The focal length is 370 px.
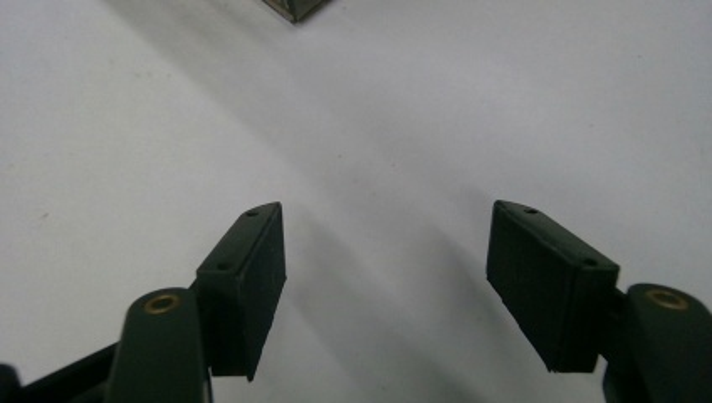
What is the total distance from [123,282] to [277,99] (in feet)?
0.258

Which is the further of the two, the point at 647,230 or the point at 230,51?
the point at 230,51

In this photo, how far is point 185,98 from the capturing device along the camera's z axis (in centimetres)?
13.4

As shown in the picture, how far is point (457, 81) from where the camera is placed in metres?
0.135

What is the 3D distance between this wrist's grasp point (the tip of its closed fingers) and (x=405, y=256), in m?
0.011

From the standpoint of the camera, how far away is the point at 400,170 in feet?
0.404

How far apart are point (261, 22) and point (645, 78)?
5.89 inches

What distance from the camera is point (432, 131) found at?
128mm

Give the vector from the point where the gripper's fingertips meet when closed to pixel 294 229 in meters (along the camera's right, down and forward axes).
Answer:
(-0.028, 0.000, 0.004)

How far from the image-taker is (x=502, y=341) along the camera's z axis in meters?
0.105

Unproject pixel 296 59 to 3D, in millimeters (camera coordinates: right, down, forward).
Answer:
(-22, -55, 139)

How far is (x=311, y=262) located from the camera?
0.370 ft

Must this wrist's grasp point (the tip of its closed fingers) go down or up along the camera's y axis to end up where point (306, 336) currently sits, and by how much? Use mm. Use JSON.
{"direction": "down", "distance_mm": 31}

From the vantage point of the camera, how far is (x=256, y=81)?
0.446ft

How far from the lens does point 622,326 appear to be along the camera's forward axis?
62mm

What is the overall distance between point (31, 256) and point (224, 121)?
74mm

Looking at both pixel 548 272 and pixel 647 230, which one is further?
pixel 647 230

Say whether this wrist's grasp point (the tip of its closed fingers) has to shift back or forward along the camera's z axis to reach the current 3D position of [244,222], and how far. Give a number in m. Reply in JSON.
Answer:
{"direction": "back", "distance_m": 0.027}

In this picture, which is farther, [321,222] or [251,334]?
[321,222]

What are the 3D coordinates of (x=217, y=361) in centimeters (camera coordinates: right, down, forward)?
(-2.6, 3.0, 6.8)

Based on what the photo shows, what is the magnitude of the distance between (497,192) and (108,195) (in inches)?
5.10

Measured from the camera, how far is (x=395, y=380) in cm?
10.2

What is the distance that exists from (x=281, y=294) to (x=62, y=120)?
0.105 meters

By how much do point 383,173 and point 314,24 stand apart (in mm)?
70

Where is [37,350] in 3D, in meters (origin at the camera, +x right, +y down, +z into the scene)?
(-0.092, 0.043, 0.105)

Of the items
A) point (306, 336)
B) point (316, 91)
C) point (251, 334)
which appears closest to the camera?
point (251, 334)

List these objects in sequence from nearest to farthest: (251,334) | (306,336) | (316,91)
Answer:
(251,334) < (306,336) < (316,91)
